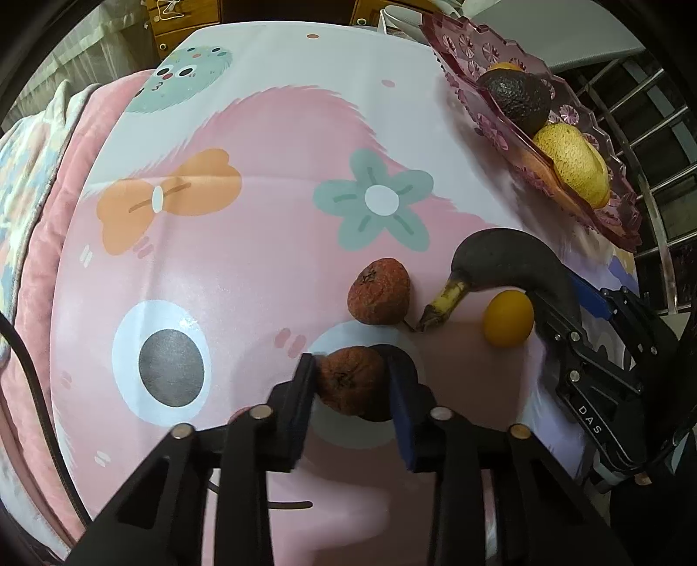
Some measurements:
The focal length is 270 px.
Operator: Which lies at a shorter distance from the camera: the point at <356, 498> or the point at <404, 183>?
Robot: the point at <356, 498>
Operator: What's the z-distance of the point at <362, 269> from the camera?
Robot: 14.4cm
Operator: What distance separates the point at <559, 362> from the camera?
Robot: 16.1cm
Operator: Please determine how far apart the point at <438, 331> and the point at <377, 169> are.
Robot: 10.7cm
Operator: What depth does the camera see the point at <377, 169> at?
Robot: 15.8cm
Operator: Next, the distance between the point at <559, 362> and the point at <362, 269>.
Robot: 17.6cm
